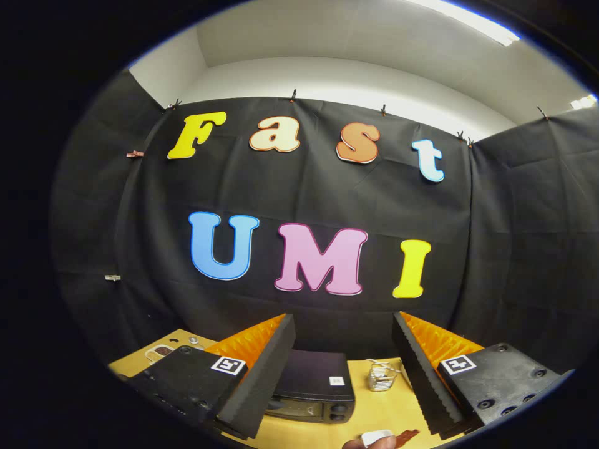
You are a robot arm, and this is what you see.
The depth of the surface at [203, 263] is 79 cm.
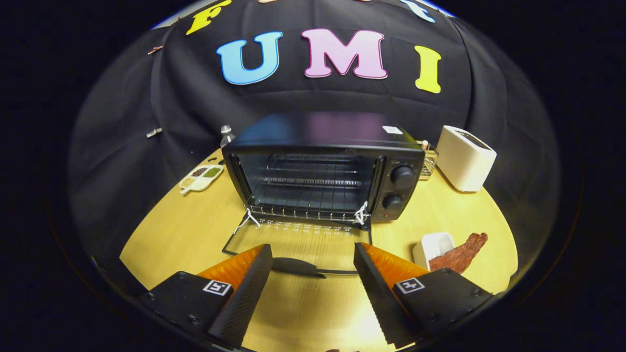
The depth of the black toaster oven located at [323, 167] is 43 cm.
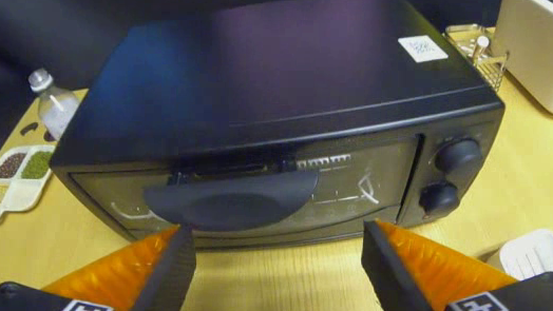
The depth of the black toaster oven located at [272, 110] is 21 cm.
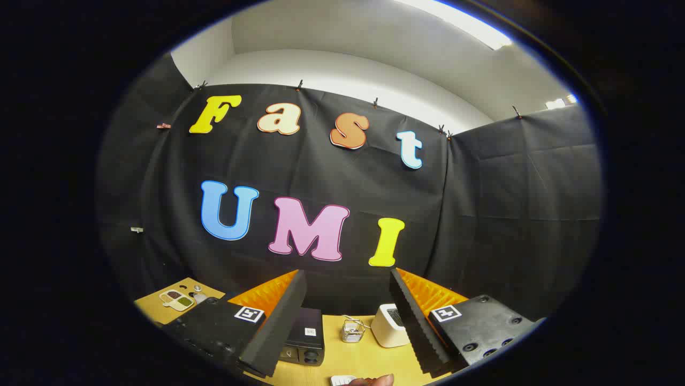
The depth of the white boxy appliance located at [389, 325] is 43 cm.
